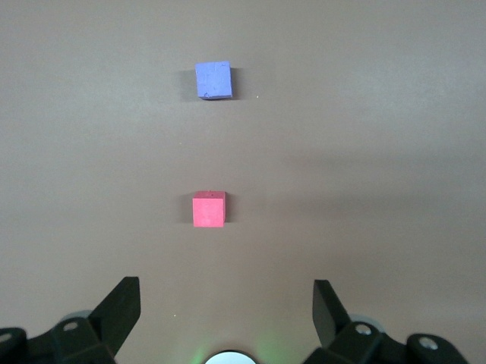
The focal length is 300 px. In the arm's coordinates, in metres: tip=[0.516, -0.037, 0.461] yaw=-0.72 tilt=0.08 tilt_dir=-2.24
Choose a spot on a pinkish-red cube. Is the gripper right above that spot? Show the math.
Pinkish-red cube: at (208, 202)
Going straight down, the gripper lands at: (239, 178)
Gap right in the picture ≈ -0.061 m
Gap up in the picture ≈ -0.039 m
Picture right, in the arm's axes = (cos(yaw), sin(yaw)) = (cos(-0.72), sin(-0.72)) = (0.752, -0.659)
Picture up, in the arm's axes = (-sin(yaw), cos(yaw)) = (0.659, 0.752)
Move = gap right × picture right + gap up × picture up = -0.061 × (0.752, -0.659) + (-0.039) × (0.659, 0.752) = (-0.072, 0.011) m
Target = tip + move = (0.516, -0.037) + (-0.072, 0.011) = (0.444, -0.026) m
Length of the move = √((-0.072)² + 0.011²) = 0.073 m
Lined up (within 0.02 m)? 0.073 ≥ 0.02, so no
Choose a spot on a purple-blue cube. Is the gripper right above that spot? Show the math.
Purple-blue cube: at (213, 75)
Going straight down, the gripper lands at: (239, 178)
Gap right in the picture ≈ -0.041 m
Gap up in the picture ≈ 0.197 m
Picture right, in the arm's axes = (cos(yaw), sin(yaw)) = (cos(-0.72), sin(-0.72)) = (0.752, -0.659)
Picture up, in the arm's axes = (-sin(yaw), cos(yaw)) = (0.659, 0.752)
Move = gap right × picture right + gap up × picture up = -0.041 × (0.752, -0.659) + 0.197 × (0.659, 0.752) = (0.099, 0.175) m
Target = tip + move = (0.516, -0.037) + (0.099, 0.175) = (0.615, 0.138) m
Length of the move = √(0.099² + 0.175²) = 0.201 m
Lined up (within 0.02 m)? 0.201 ≥ 0.02, so no
